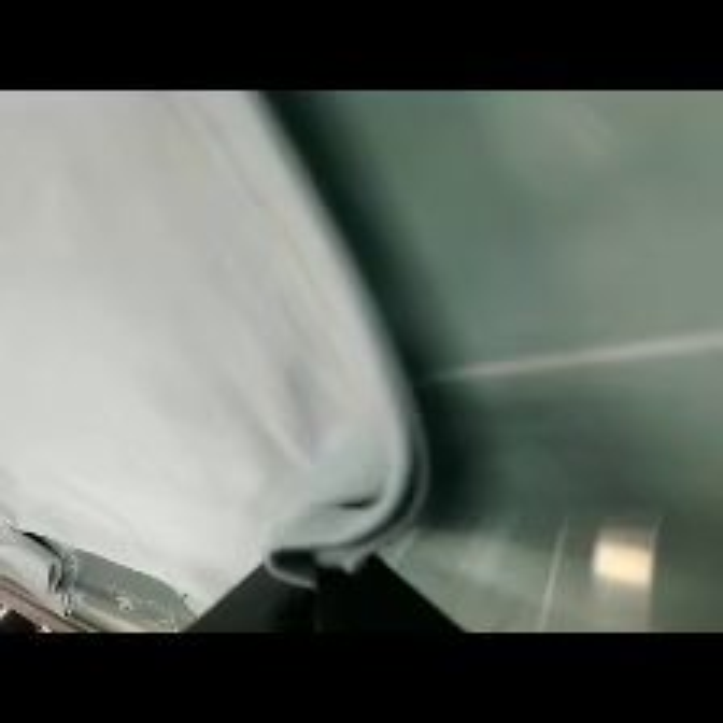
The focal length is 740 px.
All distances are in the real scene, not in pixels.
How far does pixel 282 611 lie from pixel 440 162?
0.275 feet

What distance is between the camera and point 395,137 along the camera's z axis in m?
0.10

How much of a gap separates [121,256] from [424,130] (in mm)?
86

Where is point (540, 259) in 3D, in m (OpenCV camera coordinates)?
(0.032, -0.020, 0.105)

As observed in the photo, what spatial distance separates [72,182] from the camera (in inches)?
6.17

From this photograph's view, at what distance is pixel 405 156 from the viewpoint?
0.349 ft

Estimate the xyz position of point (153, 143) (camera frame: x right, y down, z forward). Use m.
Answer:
(-0.029, -0.047, 0.133)

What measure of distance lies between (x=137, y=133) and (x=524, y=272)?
74 mm

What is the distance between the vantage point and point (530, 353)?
0.12 meters

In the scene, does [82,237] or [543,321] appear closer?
[543,321]

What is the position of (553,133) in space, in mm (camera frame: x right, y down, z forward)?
(30, -33, 92)

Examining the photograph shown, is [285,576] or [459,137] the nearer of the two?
[459,137]

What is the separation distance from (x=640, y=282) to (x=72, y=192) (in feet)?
0.38

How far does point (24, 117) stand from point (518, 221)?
104mm

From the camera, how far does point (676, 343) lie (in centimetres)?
10.2

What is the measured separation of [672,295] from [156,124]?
0.290 feet

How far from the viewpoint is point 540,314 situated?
0.365 ft

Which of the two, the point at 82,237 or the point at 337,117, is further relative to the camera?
the point at 82,237

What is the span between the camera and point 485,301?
11.5cm

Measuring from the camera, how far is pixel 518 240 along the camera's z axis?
10.5 cm

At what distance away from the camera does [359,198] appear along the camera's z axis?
116 millimetres
